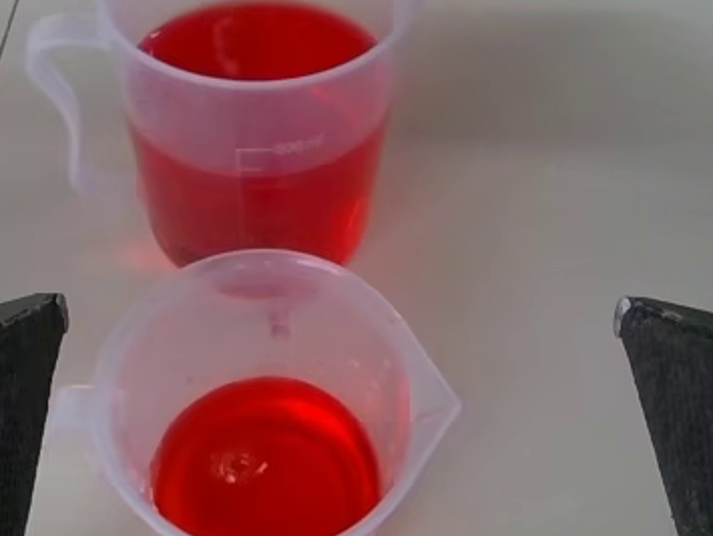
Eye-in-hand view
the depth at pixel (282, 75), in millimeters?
It's 278 mm away.
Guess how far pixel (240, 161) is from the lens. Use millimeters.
It's 226 mm away.
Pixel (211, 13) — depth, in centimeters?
Looks like 27.2 cm.
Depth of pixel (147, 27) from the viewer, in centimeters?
Approximately 25.8 cm.
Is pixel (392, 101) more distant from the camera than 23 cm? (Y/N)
Y
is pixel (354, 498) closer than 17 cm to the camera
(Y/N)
N
